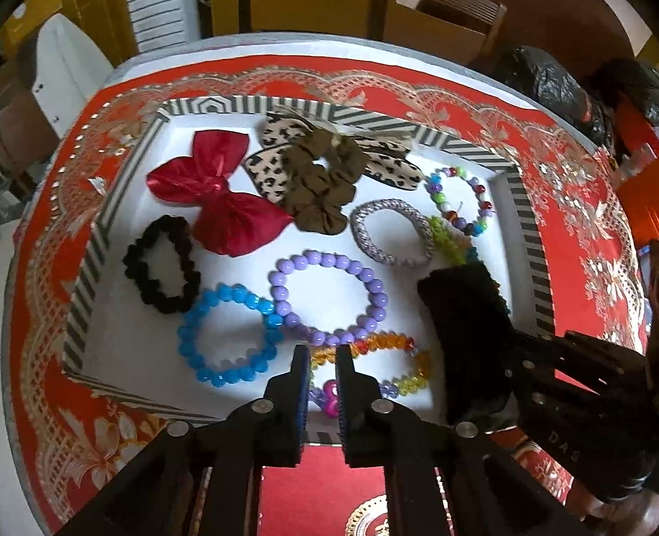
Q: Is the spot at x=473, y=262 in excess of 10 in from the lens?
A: No
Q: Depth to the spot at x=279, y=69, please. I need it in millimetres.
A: 261 mm
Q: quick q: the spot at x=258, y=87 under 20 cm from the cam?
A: No
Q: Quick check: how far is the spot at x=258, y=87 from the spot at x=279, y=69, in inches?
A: 2 in
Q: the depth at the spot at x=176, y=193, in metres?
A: 0.16 m
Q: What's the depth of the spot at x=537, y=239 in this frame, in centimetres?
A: 18 cm
